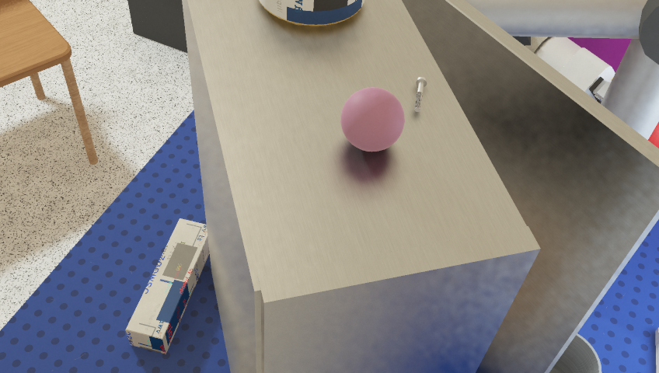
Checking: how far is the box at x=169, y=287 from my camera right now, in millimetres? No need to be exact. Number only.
861
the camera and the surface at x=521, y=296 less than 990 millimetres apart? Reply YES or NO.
YES.
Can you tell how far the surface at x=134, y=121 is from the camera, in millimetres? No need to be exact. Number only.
2389
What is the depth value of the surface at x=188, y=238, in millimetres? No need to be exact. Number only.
912
